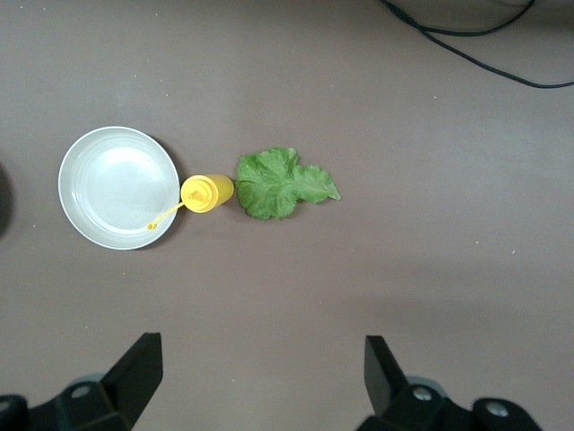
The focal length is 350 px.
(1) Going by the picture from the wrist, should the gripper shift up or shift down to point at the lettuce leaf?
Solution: up
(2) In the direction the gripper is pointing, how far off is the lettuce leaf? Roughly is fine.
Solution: 41 centimeters
